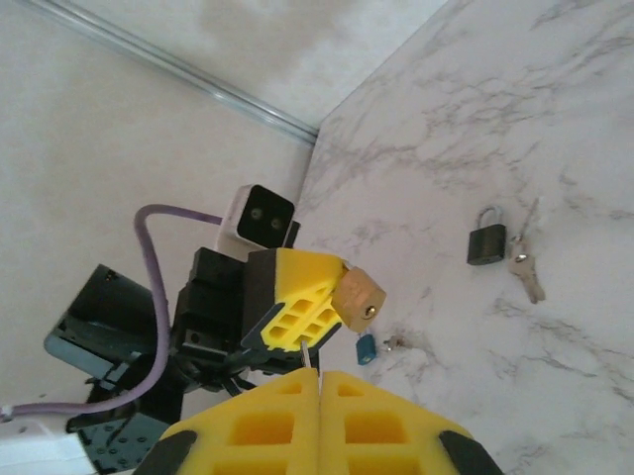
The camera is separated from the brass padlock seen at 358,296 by 19 centimetres.
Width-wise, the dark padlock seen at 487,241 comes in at 3 centimetres.
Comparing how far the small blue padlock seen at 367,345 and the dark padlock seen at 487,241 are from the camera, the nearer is the dark padlock.
